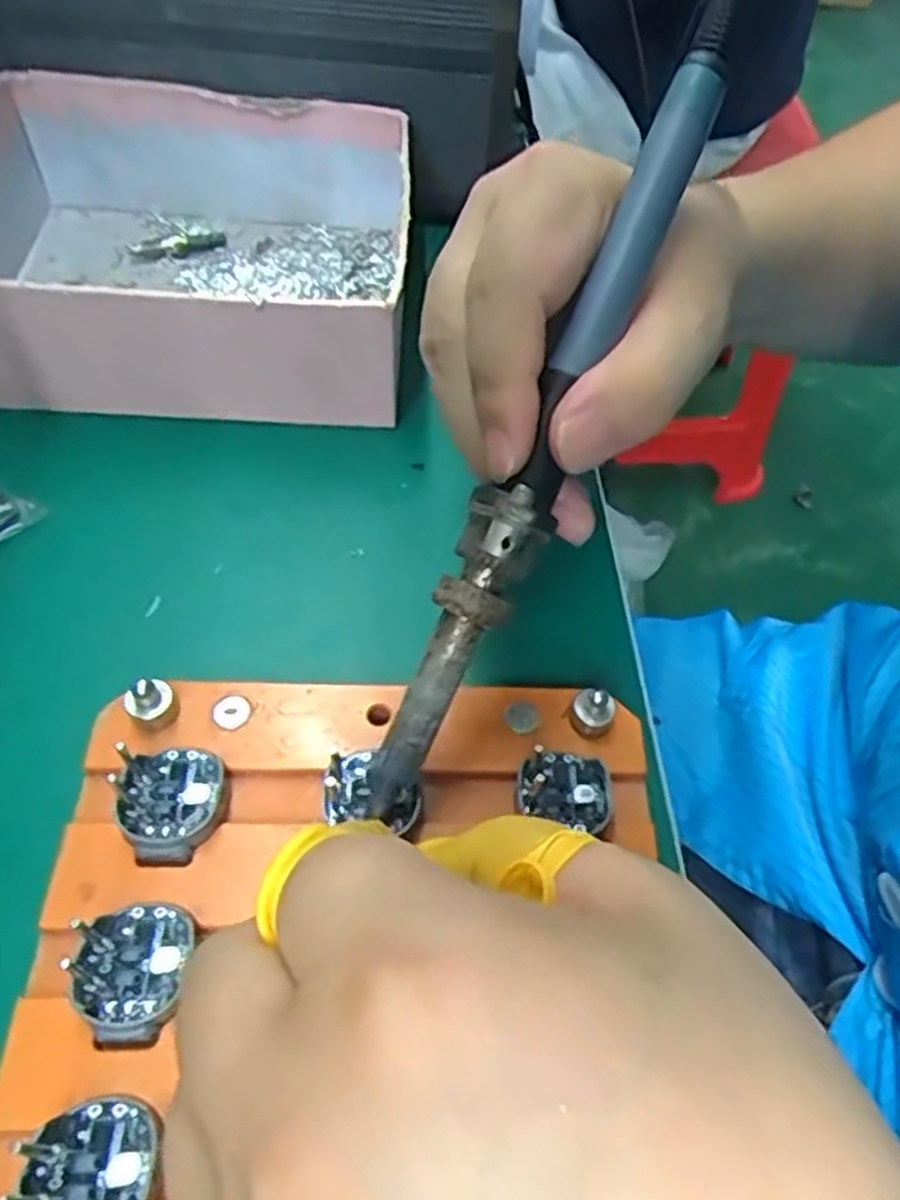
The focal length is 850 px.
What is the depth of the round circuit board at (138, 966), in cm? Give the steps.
Opposite edges: (129, 906), (129, 1047)
Actual size ≈ 3.3 cm
Size in pixels = 1047 - 906 = 141 px
Distance from the camera = focal length * actual size / size in pixels = 850 * 3.3 / 141 = 19.9 cm
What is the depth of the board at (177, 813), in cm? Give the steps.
Opposite edges: (172, 747), (172, 865)
Actual size ≈ 3.0 cm
Size in pixels = 865 - 747 = 118 px
Distance from the camera = focal length * actual size / size in pixels = 850 * 3.0 / 118 = 21.6 cm
